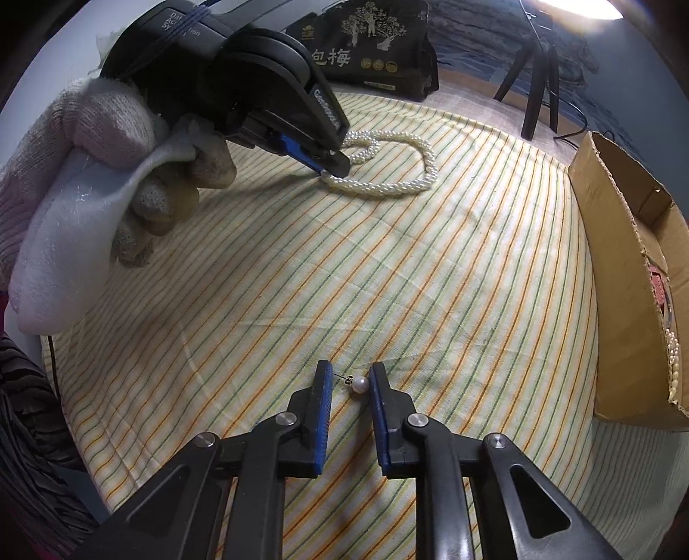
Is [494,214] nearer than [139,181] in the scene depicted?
No

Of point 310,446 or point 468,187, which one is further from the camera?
point 468,187

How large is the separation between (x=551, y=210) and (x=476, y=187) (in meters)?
0.071

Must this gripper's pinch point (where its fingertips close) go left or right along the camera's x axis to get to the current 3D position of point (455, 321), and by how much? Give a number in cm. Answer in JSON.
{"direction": "right", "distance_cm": 5.5}

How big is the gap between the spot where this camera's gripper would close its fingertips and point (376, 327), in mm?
26

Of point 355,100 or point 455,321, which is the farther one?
point 355,100

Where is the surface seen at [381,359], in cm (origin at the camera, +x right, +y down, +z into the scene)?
(1.7, 2.9, 12.5)

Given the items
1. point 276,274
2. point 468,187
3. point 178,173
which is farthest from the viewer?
point 468,187

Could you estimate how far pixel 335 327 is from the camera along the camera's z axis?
13.3 centimetres

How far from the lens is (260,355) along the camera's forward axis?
130 millimetres

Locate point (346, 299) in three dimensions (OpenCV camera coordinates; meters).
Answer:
(-0.001, 0.000, 0.139)

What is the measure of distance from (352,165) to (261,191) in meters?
0.074

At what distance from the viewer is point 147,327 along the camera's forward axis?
14.4 cm

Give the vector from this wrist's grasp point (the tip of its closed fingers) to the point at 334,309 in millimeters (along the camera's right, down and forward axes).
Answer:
(-8, -31, 8)

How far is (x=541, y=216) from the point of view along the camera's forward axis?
0.517 feet

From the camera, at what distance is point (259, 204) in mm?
179

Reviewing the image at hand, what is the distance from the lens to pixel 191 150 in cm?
8.8

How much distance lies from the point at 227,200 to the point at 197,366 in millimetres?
131

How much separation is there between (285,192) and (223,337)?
4.48 inches

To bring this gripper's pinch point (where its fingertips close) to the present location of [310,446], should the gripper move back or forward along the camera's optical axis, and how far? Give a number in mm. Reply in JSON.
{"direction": "back", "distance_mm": 64}

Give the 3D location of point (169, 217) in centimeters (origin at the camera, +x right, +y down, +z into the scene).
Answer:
(-8.1, -3.7, 9.7)

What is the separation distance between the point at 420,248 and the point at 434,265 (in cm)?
1.4

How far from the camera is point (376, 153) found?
0.197 meters

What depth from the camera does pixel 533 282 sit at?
134 mm

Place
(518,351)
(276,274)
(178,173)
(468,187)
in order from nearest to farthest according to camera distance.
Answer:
(178,173)
(518,351)
(276,274)
(468,187)

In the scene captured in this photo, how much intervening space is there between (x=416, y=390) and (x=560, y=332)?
0.097 meters

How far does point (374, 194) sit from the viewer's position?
17.2cm
